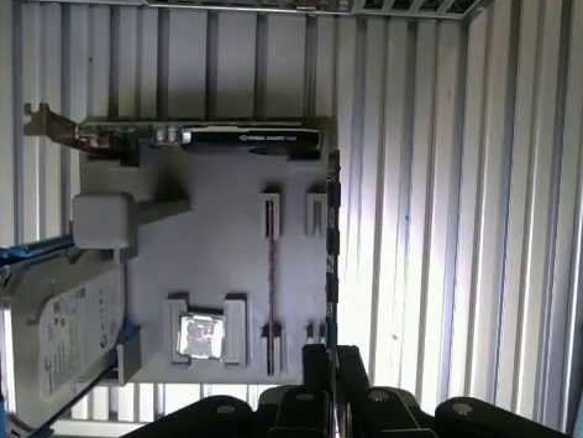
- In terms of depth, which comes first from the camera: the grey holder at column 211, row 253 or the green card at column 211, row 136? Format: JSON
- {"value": "green card"}
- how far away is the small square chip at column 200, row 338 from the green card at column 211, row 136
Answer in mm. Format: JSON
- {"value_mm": 168}
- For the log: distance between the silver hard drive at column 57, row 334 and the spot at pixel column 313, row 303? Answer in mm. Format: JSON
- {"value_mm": 187}
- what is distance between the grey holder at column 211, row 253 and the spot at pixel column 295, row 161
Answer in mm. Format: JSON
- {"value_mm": 99}
